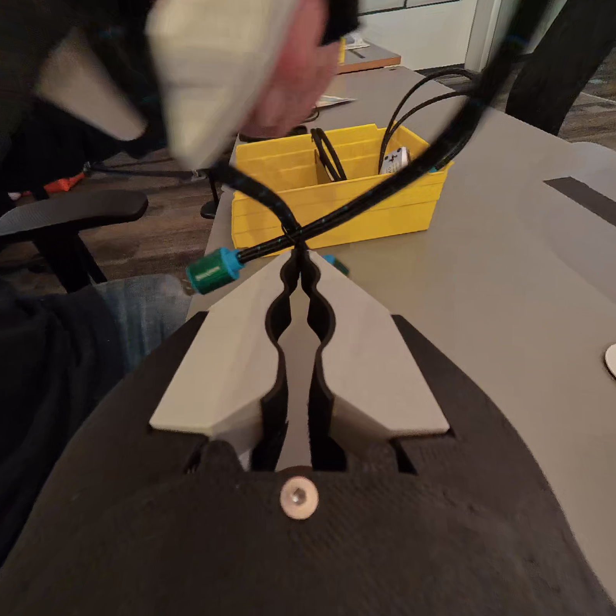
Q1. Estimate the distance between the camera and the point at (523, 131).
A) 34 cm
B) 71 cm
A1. B)

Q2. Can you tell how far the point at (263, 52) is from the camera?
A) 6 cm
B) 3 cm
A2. A)

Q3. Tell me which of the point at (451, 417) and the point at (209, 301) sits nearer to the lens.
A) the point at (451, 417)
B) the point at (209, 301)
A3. A)

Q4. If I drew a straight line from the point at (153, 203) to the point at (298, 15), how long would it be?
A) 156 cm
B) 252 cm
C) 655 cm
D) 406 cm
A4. B)

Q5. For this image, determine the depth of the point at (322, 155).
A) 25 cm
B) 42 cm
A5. B)

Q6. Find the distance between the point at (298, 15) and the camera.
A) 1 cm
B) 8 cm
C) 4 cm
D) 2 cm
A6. B)

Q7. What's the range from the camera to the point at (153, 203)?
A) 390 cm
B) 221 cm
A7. B)

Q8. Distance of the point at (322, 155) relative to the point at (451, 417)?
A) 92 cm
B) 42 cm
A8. B)

